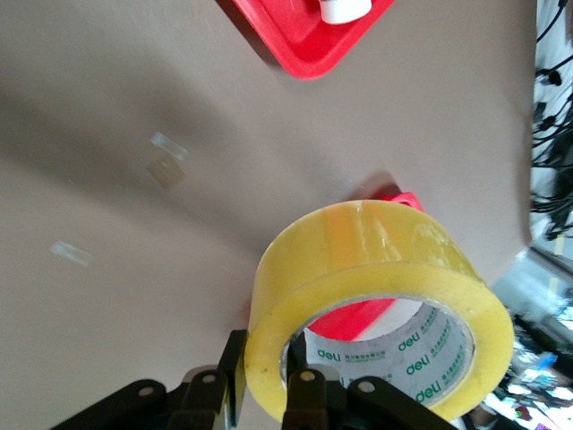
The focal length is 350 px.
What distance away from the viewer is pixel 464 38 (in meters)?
0.407

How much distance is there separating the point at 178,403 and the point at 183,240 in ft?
0.891

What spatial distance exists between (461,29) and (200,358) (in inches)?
21.73

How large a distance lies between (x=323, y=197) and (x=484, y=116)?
29.6 cm

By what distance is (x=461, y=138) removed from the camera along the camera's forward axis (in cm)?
52.8

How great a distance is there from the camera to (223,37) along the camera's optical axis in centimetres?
27.4

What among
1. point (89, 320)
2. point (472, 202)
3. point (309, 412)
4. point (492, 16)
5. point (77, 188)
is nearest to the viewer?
point (309, 412)

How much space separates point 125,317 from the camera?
39.1cm

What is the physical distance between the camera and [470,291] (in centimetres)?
12.6

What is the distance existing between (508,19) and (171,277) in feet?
1.687

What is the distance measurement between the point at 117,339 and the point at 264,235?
21.2 cm

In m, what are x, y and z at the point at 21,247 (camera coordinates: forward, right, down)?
(0.288, -0.224, 0.024)

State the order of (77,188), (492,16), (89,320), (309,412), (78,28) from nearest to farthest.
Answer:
(309,412), (78,28), (77,188), (89,320), (492,16)

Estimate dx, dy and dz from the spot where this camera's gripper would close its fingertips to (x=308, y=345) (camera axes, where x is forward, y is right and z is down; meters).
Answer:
(0.034, 0.021, 0.010)

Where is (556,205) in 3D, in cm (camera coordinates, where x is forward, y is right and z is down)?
(85.1, 66.1, -3.3)

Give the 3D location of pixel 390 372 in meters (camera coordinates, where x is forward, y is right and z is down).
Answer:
(0.186, 0.055, 0.083)

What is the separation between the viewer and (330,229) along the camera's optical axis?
146 mm

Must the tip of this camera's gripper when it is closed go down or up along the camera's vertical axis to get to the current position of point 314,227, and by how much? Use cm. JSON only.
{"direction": "up", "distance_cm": 5.8}

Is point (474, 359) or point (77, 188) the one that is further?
point (77, 188)

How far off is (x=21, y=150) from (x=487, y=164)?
2.178 ft

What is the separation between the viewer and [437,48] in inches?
15.58

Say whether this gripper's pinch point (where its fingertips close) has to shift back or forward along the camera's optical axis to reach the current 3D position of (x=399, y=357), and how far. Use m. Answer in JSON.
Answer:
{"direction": "forward", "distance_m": 0.025}

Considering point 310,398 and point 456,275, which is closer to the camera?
point 310,398

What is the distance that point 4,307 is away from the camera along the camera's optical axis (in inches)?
12.25

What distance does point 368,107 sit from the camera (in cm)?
39.5

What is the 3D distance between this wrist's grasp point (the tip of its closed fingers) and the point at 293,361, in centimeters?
3.4

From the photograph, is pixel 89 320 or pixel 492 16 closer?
pixel 89 320
